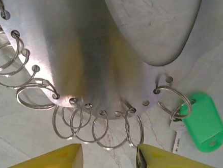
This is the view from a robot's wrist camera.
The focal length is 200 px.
Q: Would you say the green key seen at (204,123) is less than 10 centimetres from the gripper's fingertips?
A: yes
